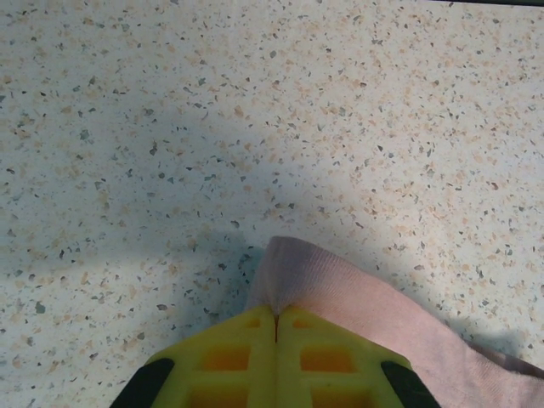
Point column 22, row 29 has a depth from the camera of 14 cm.
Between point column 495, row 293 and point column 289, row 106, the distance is 13 cm.
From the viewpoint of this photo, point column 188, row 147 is 14 cm away.
